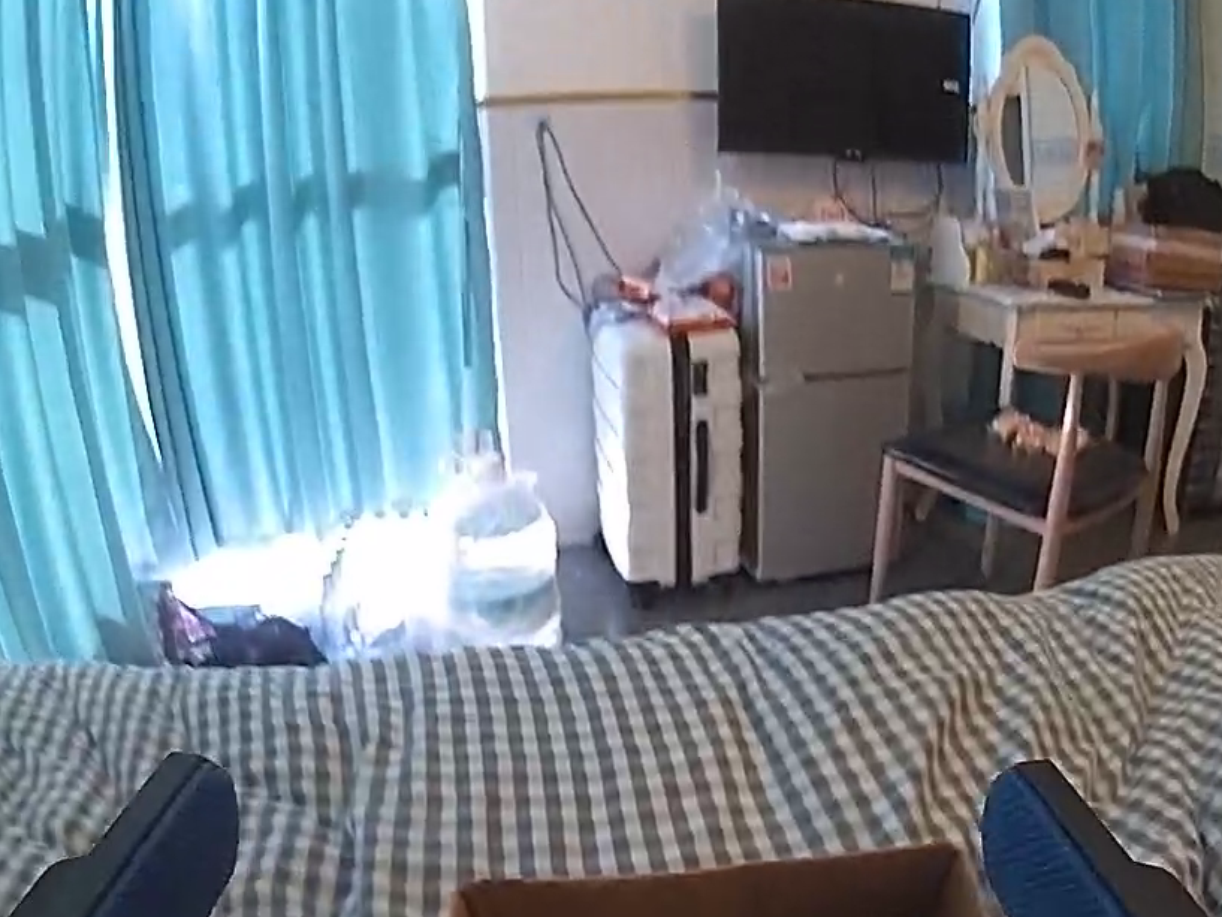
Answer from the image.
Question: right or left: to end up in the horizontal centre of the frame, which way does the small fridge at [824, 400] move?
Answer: left

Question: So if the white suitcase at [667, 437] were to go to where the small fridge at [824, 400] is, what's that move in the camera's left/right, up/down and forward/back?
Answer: right: 368 millimeters, up: 94 millimeters, forward: 60 millimeters

